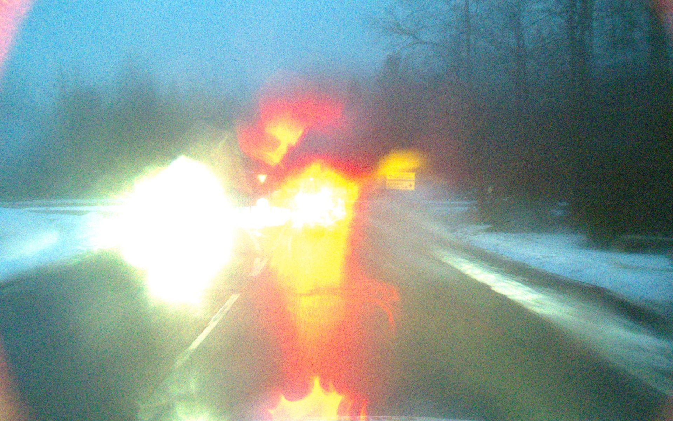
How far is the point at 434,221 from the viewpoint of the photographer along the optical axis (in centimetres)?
3693

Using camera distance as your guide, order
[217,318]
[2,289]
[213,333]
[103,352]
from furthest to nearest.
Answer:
1. [2,289]
2. [217,318]
3. [213,333]
4. [103,352]

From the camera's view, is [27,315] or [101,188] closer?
[27,315]

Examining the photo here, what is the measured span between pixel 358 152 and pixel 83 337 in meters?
38.1

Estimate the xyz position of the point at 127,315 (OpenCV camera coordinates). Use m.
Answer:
(-2.89, 1.40, 7.64)

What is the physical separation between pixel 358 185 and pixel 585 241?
25.0 metres

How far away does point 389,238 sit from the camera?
43958 millimetres

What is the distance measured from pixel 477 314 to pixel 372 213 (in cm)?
3635

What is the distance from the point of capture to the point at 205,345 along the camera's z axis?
6092 mm

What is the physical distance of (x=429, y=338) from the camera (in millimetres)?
6476

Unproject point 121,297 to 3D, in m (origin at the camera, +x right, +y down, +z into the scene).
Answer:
(-3.50, 1.36, 8.99)

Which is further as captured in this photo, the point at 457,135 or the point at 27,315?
the point at 457,135

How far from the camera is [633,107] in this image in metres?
20.7

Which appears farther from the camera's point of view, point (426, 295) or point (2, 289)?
point (2, 289)

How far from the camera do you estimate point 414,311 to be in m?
8.01

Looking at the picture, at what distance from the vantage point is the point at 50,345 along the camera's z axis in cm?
606

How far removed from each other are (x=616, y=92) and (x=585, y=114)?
1.43m

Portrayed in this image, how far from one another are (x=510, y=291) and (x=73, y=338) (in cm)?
668

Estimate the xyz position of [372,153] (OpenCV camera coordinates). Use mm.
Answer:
(2353, -3991, 43881)

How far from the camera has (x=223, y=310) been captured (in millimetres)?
7894

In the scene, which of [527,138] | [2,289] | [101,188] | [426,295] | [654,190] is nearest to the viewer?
[426,295]

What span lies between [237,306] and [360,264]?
226 inches

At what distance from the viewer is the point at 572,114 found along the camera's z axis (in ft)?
67.8
